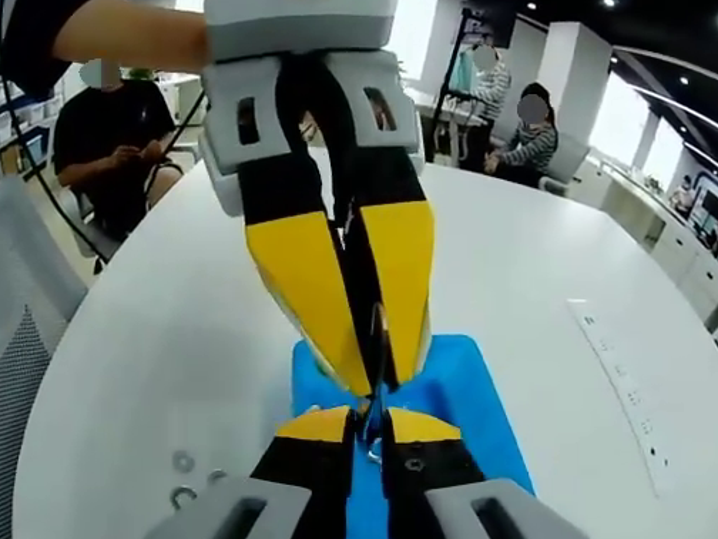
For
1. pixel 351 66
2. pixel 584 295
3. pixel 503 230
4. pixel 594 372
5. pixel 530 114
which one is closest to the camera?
pixel 351 66

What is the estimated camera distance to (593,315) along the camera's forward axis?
31.9 centimetres

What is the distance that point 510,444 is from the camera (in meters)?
0.137

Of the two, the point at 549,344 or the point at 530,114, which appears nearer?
the point at 549,344

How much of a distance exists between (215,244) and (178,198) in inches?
5.79

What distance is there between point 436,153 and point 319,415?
2423 millimetres

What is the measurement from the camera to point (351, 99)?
96 millimetres

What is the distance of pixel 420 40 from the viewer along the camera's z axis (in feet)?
10.463

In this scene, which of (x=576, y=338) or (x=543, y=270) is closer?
(x=576, y=338)

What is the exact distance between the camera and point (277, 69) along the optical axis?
9.5 centimetres

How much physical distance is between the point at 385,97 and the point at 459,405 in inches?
7.72

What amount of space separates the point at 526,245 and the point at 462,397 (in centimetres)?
33.8

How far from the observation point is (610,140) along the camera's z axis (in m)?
3.181

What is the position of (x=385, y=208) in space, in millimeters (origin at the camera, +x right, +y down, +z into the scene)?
(7, -17, 82)

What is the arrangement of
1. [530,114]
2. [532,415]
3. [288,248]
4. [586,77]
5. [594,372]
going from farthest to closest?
[586,77], [530,114], [594,372], [532,415], [288,248]

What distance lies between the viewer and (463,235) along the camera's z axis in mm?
417

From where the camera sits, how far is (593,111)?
280.0 centimetres

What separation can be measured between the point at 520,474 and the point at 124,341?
1.000ft

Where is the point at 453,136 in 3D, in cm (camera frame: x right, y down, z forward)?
(69.9, -99.9, 201.6)

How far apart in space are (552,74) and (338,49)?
178.64 inches

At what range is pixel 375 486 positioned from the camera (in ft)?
0.498

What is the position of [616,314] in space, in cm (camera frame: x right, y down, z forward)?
(39.0, 6.8, 33.0)

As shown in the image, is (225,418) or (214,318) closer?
(225,418)
